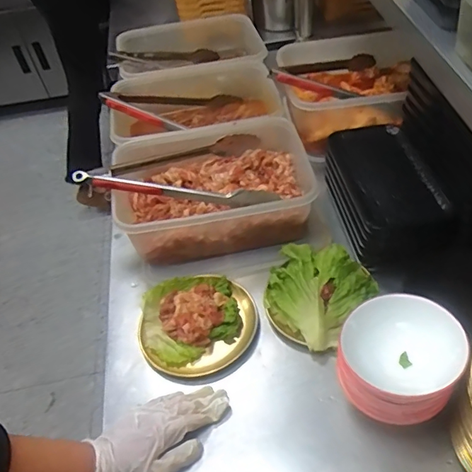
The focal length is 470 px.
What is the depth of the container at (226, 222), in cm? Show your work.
Edges: (111, 210), (314, 173)
Actual span ≈ 34.8 cm
Apparent span = sqrt((314 - 111)^2 + (210 - 173)^2) = 206 px
Distance from the camera = focal length * actual span / apparent span = 470 * 34.8 / 206 = 79.4 cm
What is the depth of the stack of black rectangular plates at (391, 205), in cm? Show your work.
Edges: (359, 128), (414, 257)
Actual span ≈ 22.5 cm
Apparent span = sqrt((414 - 359)^2 + (257 - 128)^2) = 140 px
Distance from the camera = focal length * actual span / apparent span = 470 * 22.5 / 140 = 75.5 cm
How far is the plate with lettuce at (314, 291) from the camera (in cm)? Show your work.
Edges: (346, 249), (280, 333)
Actual span ≈ 15.3 cm
Apparent span = sqrt((346 - 280)^2 + (333 - 249)^2) = 107 px
Distance from the camera = focal length * actual span / apparent span = 470 * 15.3 / 107 = 67.2 cm
